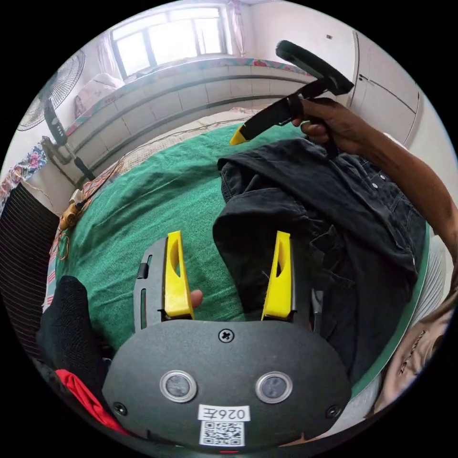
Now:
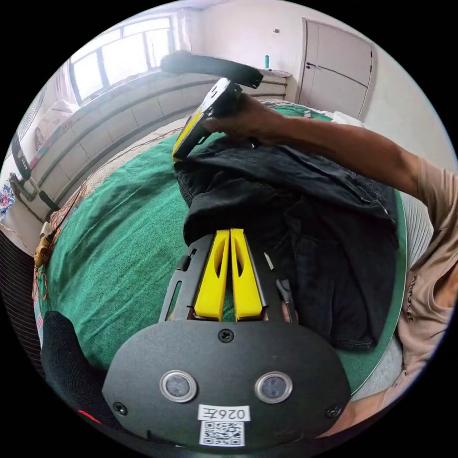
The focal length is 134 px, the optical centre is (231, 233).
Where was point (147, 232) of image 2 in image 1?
[175, 225]
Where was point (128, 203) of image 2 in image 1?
[161, 192]
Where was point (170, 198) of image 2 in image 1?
[203, 195]
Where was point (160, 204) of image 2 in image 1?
[192, 200]
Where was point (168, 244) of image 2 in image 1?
[192, 243]
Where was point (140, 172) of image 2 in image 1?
[178, 162]
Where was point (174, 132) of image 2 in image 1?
[218, 125]
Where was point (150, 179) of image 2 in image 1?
[187, 171]
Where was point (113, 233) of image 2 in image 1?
[143, 217]
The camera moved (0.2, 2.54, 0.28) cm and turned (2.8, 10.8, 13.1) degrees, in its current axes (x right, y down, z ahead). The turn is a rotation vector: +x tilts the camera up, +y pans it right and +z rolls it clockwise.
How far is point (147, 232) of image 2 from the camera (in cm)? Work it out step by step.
Same point in image 1: (175, 225)
Lens distortion: too large to triangulate
Depth by eye ~ 19.7 cm
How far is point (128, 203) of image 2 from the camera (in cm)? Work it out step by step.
Same point in image 1: (161, 192)
Lens distortion: too large to triangulate
Depth by eye ~ 22.6 cm
